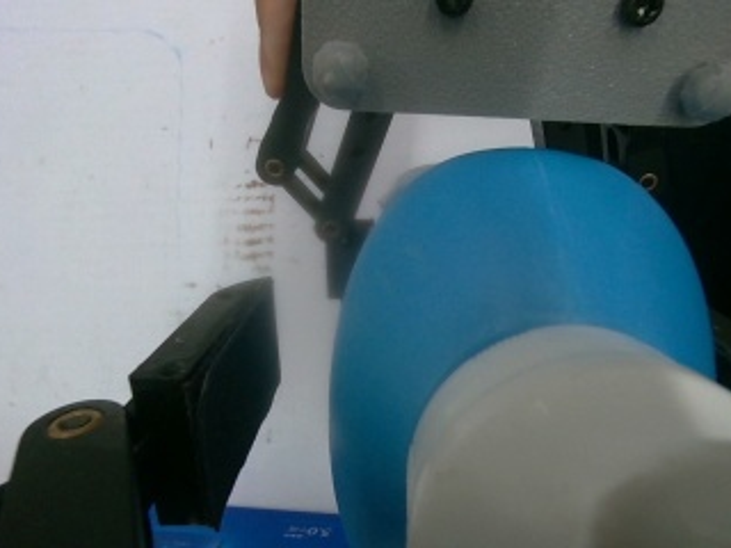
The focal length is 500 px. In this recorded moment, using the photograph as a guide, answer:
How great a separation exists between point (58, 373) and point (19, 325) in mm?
51

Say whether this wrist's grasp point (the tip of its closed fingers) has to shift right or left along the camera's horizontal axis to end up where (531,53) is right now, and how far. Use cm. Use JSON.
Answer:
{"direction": "right", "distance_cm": 1.8}

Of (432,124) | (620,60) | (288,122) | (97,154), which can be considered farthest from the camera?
(97,154)

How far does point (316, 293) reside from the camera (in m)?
0.393

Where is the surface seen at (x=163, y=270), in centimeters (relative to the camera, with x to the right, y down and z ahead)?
(-16.1, -0.3, 40.6)

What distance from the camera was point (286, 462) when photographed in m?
0.402

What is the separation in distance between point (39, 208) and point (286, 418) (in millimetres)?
262

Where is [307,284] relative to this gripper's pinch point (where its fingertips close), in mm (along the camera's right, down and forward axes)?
(-62, 1, 281)

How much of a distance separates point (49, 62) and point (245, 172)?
0.597 feet

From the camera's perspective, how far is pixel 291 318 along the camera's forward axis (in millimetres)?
396

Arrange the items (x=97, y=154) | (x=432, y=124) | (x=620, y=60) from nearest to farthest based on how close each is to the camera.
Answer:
1. (x=620, y=60)
2. (x=432, y=124)
3. (x=97, y=154)

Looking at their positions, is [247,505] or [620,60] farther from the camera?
[247,505]

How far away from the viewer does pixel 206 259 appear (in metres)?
0.402

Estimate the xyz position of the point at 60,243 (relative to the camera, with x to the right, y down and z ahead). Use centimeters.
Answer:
(-24.6, -2.5, 41.4)

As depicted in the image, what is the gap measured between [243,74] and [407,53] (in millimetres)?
326

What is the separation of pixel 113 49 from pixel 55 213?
0.139 m

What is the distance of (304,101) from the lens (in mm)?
125

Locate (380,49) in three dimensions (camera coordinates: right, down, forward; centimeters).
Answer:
(0.3, -4.7, 10.4)

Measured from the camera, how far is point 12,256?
419 millimetres

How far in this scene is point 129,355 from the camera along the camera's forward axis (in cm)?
41.2

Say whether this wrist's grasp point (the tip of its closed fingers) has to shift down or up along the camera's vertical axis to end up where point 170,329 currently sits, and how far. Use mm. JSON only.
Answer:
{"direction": "down", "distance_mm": 37}

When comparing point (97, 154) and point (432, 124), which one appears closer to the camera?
point (432, 124)

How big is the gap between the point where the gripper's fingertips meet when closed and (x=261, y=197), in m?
0.306

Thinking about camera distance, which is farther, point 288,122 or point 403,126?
point 403,126

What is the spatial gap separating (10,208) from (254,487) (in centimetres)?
30.0

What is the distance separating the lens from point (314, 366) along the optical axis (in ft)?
1.299

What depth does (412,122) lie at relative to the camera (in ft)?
1.253
